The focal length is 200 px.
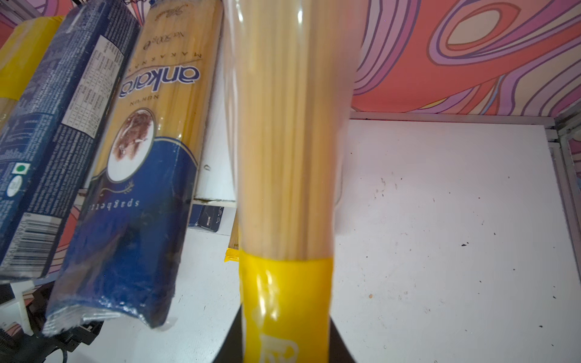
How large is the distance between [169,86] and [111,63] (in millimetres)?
107

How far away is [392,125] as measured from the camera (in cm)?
49.9

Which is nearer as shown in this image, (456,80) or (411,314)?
(411,314)

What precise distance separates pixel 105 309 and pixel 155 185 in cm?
6.7

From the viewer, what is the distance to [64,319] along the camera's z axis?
12.0 cm

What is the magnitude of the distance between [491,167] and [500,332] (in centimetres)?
28.2

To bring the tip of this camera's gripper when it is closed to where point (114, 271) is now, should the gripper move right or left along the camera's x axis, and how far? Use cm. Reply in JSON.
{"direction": "left", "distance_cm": 9.0}

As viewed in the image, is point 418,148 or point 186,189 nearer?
point 186,189

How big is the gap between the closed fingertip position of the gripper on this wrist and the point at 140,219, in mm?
91

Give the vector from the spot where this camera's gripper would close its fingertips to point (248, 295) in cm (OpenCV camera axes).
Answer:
(-0.8, -1.6, -3.0)

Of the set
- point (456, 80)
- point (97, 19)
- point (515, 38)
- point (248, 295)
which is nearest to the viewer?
point (248, 295)

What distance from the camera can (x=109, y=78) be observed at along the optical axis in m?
0.20

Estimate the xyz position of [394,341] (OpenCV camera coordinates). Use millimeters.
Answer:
(207, 268, 363)

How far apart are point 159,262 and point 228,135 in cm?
9.2

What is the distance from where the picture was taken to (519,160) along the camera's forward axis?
0.41 meters

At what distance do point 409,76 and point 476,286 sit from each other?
40.1 cm

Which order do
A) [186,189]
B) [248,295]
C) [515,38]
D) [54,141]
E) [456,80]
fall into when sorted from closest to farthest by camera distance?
[248,295]
[186,189]
[54,141]
[515,38]
[456,80]

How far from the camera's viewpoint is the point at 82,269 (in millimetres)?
120

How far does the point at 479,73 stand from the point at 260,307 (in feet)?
1.88

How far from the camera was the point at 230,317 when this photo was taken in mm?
440

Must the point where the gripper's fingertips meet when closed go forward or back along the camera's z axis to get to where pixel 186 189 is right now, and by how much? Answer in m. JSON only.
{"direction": "forward", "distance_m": 0.042}

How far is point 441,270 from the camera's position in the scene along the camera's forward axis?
0.38 meters

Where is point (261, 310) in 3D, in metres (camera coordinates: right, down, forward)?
(-0.005, 0.036, 0.061)

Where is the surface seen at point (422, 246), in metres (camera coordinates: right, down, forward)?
(0.285, 0.122, 0.400)

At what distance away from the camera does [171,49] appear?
173 millimetres

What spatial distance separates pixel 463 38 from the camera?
35.5cm

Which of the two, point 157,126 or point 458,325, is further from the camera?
point 458,325
